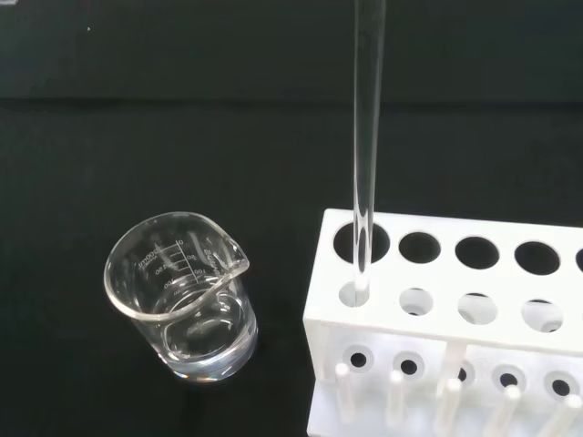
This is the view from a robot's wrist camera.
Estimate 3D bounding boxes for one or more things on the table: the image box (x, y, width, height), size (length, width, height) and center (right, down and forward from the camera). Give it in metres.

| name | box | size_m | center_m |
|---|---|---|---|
| clear glass beaker | [104, 212, 153, 170] | [0.066, 0.065, 0.098] | [-0.059, 0.052, 0.331] |

